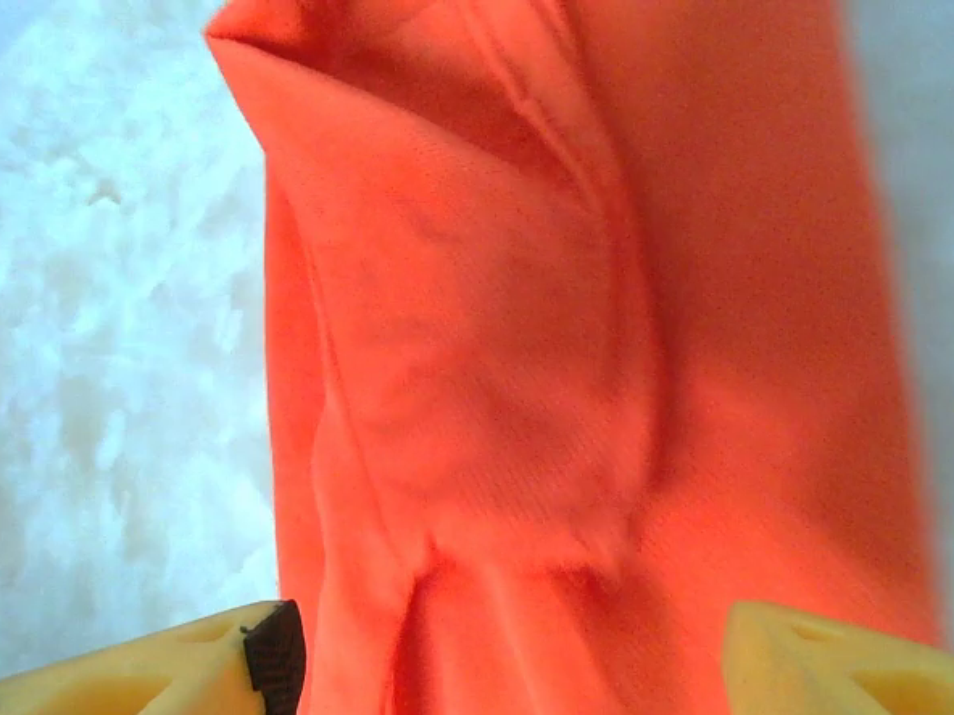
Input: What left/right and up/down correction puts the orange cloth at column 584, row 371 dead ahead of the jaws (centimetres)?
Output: Right: 1.6 cm / up: 1.6 cm.
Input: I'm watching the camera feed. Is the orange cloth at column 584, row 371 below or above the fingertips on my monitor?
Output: Above.
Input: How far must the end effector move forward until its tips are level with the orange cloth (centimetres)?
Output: 5.9 cm.
